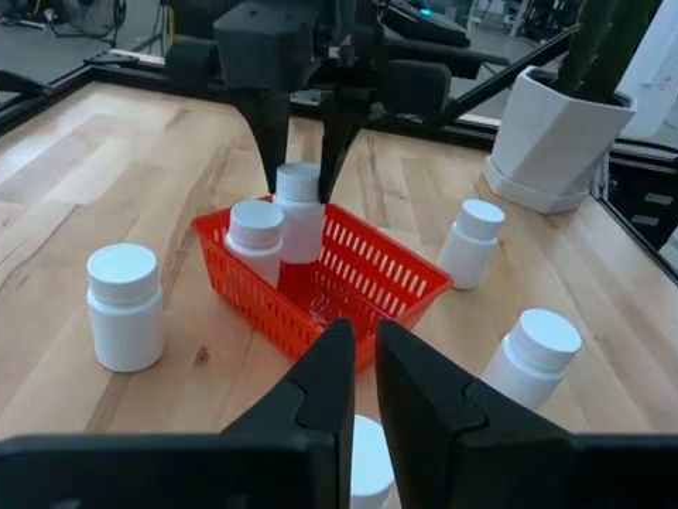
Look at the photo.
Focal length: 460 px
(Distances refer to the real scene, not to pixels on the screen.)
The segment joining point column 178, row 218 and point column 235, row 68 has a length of 20.7 cm.
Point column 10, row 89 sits 51.6 cm from the camera.
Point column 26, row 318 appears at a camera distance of 28.7 cm.
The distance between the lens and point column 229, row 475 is 3.5 cm.
